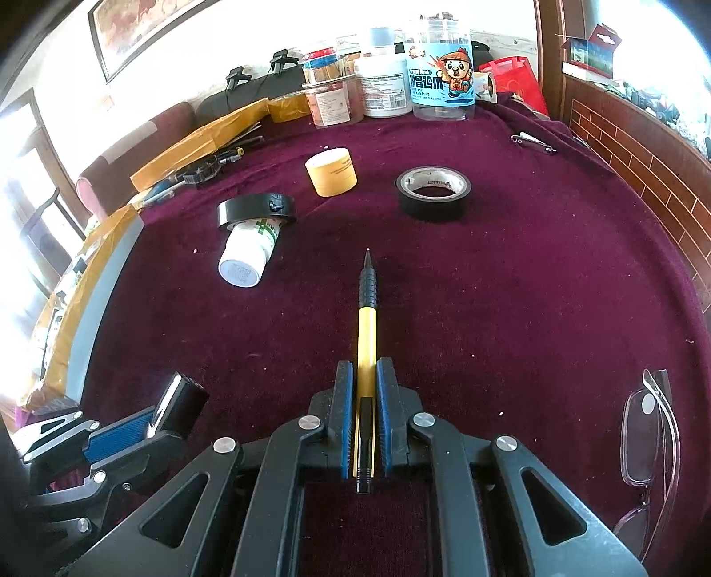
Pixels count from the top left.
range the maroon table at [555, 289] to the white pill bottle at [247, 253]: 198 mm
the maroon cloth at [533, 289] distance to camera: 142 mm
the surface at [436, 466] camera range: 60 mm
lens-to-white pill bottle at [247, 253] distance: 164 mm
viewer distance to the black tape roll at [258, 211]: 172 mm
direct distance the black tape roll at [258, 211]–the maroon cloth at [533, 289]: 186 mm
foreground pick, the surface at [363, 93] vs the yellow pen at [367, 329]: The yellow pen at [367, 329]
